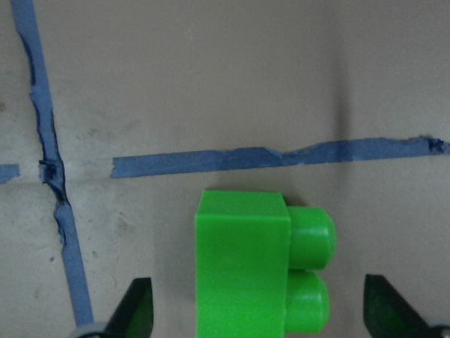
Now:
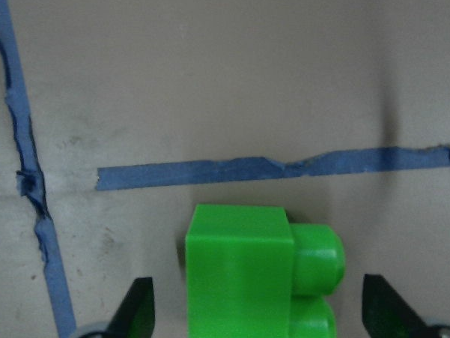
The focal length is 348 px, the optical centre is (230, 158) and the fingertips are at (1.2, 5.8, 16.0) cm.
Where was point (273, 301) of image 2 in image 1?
[272, 275]
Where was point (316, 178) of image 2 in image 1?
[310, 166]
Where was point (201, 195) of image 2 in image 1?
[207, 182]
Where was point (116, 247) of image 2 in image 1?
[129, 230]
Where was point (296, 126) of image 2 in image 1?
[292, 119]
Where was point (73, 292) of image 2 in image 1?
[88, 273]
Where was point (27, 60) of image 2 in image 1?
[50, 60]
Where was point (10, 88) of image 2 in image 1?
[34, 85]
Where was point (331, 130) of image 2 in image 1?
[323, 122]
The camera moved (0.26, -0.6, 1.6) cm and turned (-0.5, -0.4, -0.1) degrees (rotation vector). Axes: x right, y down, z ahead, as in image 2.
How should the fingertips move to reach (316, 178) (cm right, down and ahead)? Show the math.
Same point in image 1: (310, 166)
Lens distortion: small
Without the rotation = (310, 166) rotated by (0.5, 0.4, 0.1) degrees = (313, 163)
Shift in y = 163 - 178 = -15 px
Pixels from centre = 163 - 158 = 5 px
Depth = (focal length * move down - pixels from centre * move ahead) / shift = (348 * (-0.6) - 5 * 1.6) / (-15) = (-208.8 - 8) / (-15) = -216.8 / (-15) = 14.5 cm
Right of the camera = (x - centre x) * depth / focal length = (316 - 230) * 14.5 / 348 = 3.6 cm
Down from the camera = (y - centre y) * depth / focal length = (178 - 158) * 14.5 / 348 = 0.8 cm
Offset = (right, down, depth) - fingertips = (3.6, 0.8, 14.5) - (1.2, 5.8, 16.0) = (2.4, -5.0, -1.5) cm
Between the fingers? no
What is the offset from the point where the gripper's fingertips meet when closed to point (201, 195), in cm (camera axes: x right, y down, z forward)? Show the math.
Same point in image 1: (207, 182)
Lens distortion: small
Without the rotation = (207, 182) rotated by (0.5, 0.4, 0.1) degrees = (209, 179)
Shift in y = 179 - 195 = -16 px
Pixels from centre = 179 - 158 = 21 px
Depth = (focal length * move down - pixels from centre * move ahead) / shift = (348 * (-0.6) - 21 * 1.6) / (-16) = (-208.8 - 33.6) / (-16) = -242.4 / (-16) = 15.2 cm
Right of the camera = (x - centre x) * depth / focal length = (201 - 230) * 15.2 / 348 = -1.3 cm
Down from the camera = (y - centre y) * depth / focal length = (195 - 158) * 15.2 / 348 = 1.6 cm
Offset = (right, down, depth) - fingertips = (-1.3, 1.6, 15.2) - (1.2, 5.8, 16.0) = (-2.5, -4.2, -0.8) cm
Between the fingers? no
